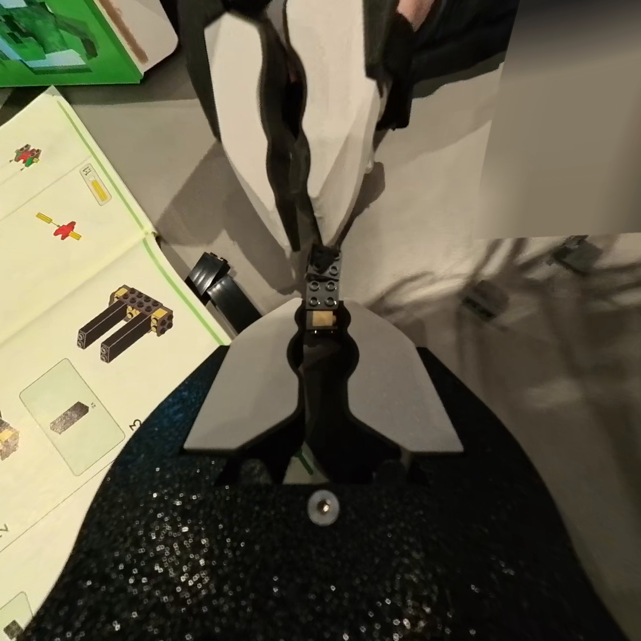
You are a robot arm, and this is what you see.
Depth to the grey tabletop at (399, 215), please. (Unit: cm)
That's 15.9 cm.

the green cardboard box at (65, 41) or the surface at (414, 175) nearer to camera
The surface at (414, 175).

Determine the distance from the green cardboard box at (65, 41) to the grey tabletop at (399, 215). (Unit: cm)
Estimated: 28.3 cm.

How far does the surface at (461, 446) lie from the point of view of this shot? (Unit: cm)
I'd estimate 6.4 cm.

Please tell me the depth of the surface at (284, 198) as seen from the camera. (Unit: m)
Maybe 0.117 m.

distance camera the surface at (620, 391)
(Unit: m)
0.118 m from the camera.

